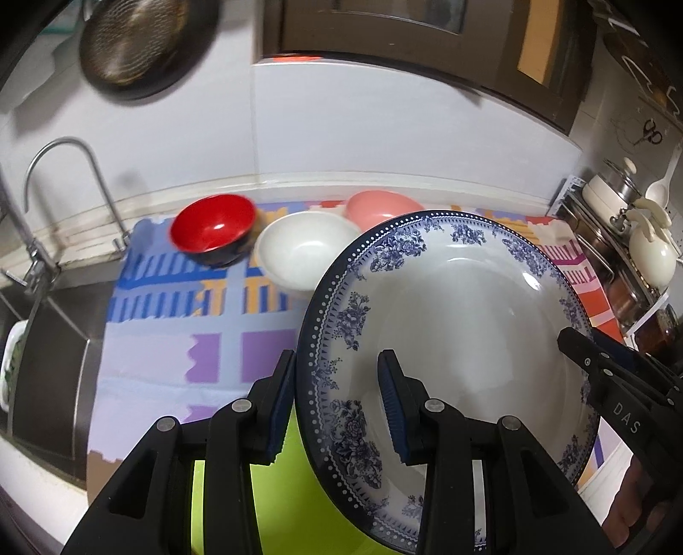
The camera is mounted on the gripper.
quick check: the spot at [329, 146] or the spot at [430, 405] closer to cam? The spot at [430, 405]
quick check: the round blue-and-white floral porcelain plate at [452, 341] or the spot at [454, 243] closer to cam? The round blue-and-white floral porcelain plate at [452, 341]
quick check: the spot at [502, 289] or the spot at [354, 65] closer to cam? The spot at [502, 289]
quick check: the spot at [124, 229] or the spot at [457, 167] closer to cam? The spot at [124, 229]
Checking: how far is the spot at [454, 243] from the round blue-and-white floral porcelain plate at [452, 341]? 6.7 cm
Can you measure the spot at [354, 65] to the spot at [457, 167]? 27.3 cm
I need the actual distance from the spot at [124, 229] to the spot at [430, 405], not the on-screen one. 44.4 cm
